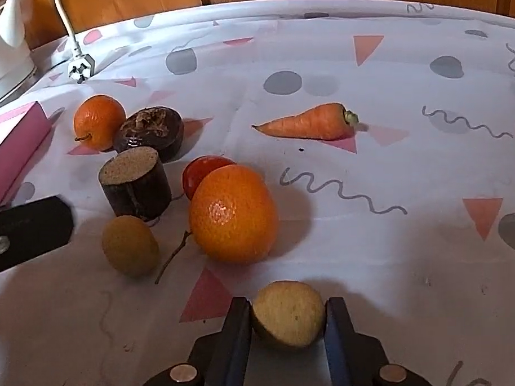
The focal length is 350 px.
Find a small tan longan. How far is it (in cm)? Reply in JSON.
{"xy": [289, 313], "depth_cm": 10.7}
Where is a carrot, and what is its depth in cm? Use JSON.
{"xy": [309, 121], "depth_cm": 19.9}
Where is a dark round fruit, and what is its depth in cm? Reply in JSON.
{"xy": [151, 132], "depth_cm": 19.2}
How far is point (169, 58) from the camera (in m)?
0.28
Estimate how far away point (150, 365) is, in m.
0.11
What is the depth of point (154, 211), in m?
0.17
